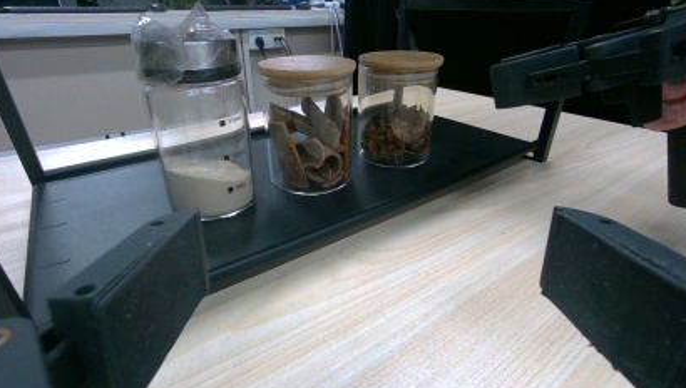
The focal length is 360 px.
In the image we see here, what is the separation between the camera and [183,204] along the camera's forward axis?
22.8 cm

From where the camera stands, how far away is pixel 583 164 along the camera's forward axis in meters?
0.34

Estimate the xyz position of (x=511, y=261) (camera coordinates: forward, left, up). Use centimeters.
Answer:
(21.1, -9.8, -4.0)

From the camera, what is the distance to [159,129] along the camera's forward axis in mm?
207

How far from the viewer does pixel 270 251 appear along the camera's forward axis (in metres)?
0.20

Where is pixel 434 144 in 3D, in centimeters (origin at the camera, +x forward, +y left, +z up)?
(35.9, -9.0, 4.9)

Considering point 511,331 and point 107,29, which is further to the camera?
point 107,29

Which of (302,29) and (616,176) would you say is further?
(302,29)

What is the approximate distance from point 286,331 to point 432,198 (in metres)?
0.15

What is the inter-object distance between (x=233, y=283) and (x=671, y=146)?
0.26 m

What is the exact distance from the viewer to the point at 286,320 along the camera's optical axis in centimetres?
17.3

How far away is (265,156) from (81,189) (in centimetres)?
14.1

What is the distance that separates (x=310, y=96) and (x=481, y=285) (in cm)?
15.1

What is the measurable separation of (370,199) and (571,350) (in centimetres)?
14.6

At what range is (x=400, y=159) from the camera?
0.30 meters

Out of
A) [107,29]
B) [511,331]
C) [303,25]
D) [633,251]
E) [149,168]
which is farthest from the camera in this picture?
[303,25]

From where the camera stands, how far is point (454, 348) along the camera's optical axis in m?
0.16

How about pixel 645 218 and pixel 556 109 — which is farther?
pixel 556 109

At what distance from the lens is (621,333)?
2.49 inches

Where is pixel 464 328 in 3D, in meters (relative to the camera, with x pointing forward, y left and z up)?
(0.168, -0.056, -0.063)

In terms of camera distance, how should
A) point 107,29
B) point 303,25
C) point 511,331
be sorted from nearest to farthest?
point 511,331, point 107,29, point 303,25

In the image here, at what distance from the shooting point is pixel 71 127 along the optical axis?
1343 mm

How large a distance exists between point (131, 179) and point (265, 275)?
15.8 cm
